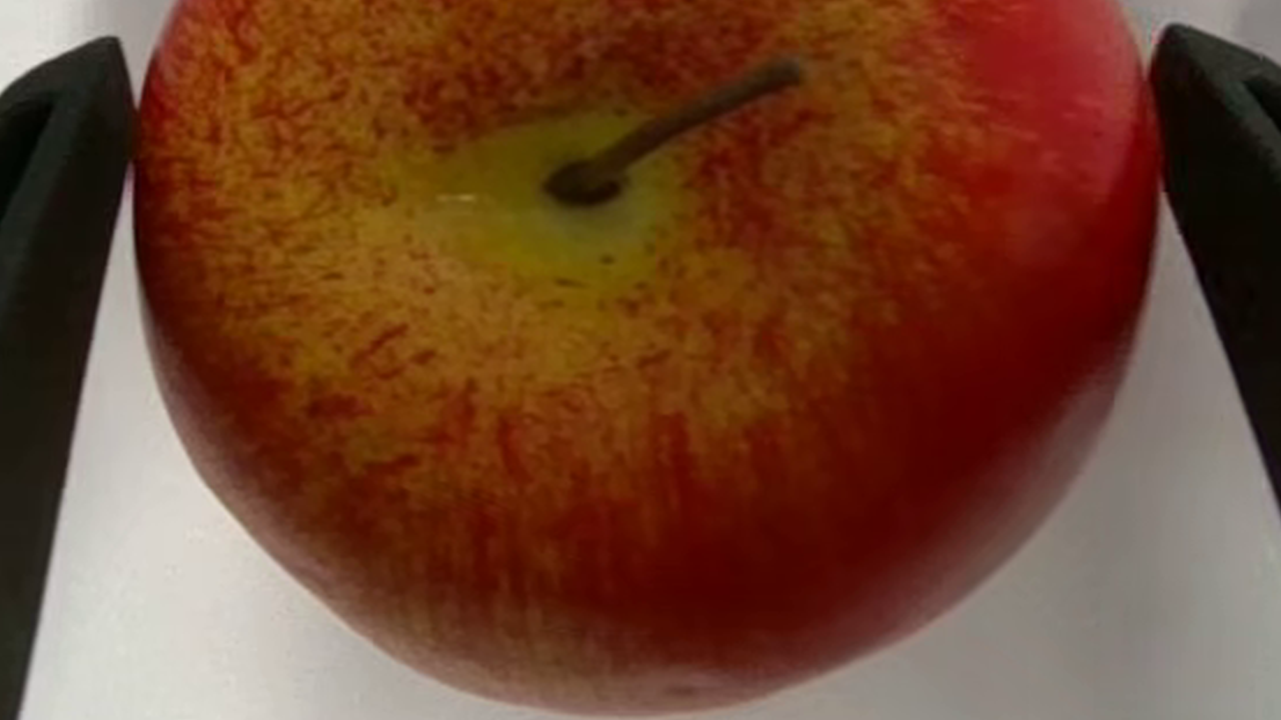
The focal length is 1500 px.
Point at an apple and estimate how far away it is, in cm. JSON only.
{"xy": [587, 179], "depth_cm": 10.1}
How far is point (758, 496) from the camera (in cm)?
9.4
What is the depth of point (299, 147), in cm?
10.5
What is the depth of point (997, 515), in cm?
10.0
